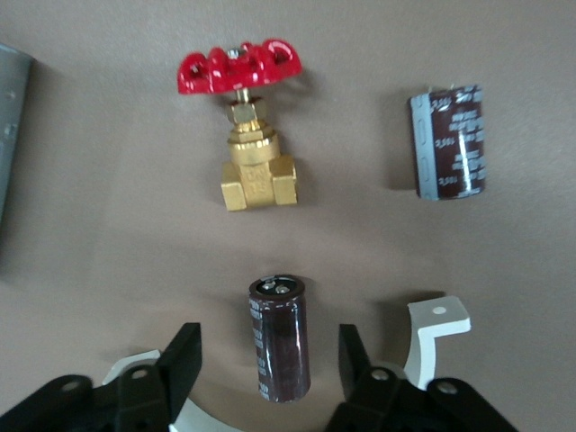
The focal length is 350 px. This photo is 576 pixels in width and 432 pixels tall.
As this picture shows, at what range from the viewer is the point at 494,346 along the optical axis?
199 mm

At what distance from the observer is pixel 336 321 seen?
0.659ft

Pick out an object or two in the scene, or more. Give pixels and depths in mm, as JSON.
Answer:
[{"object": "capacitor", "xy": [280, 338], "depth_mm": 176}]

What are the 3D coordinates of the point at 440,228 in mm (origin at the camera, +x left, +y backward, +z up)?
(-79, -183, -4)

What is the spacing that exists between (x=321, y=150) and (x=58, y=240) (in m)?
0.16

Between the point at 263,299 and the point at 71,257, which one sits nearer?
the point at 263,299

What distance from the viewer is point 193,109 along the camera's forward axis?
0.18 m

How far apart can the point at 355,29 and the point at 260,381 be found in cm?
18.4

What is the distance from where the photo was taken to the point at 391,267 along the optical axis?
7.50 inches

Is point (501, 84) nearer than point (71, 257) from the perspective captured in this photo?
Yes

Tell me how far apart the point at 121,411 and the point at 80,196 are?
0.14 m

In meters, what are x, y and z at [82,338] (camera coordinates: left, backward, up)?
(0.130, -0.216, -0.074)

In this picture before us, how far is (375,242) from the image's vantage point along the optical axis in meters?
0.19

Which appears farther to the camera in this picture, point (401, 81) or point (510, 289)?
point (510, 289)

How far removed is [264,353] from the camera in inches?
7.08

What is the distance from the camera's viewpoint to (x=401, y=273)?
7.52 inches

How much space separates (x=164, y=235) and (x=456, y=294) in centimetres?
16.6

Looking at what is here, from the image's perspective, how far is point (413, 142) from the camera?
16.0 cm
